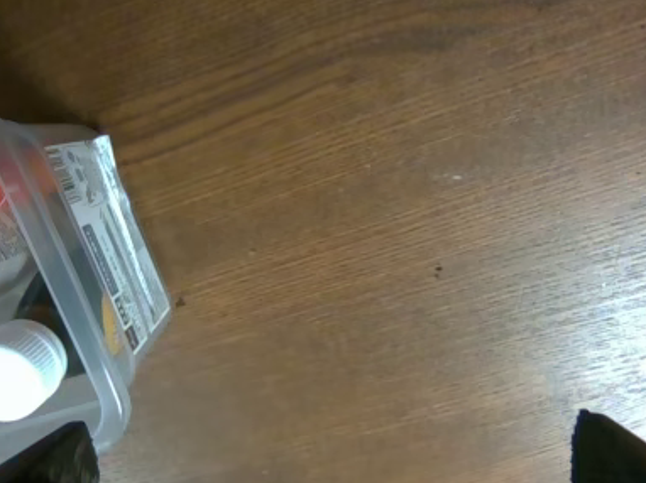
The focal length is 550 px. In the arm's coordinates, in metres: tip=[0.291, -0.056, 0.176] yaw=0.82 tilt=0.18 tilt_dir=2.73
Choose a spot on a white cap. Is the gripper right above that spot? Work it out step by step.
White cap: at (14, 363)
Going straight down, the gripper lands at: (336, 227)
Error right in the image ≈ -0.101 m
Error up in the image ≈ -0.023 m
Image right, in the arm's axes = (cos(yaw), sin(yaw)) = (cos(0.82), sin(0.82)) = (0.682, 0.731)
Image up, in the arm's axes = (-sin(yaw), cos(yaw)) = (-0.731, 0.682)
Move = error right * image right + error up * image up = -0.101 * (0.682, 0.731) + (-0.023) * (-0.731, 0.682) = (-0.052, -0.090) m
Goal = tip + move = (0.291, -0.056) + (-0.052, -0.090) = (0.239, -0.146) m
Length of the move = sqrt((-0.052)^2 + (-0.090)^2) = 0.104 m
Lined up (within 0.02 m)? 0.104 >= 0.02, so no
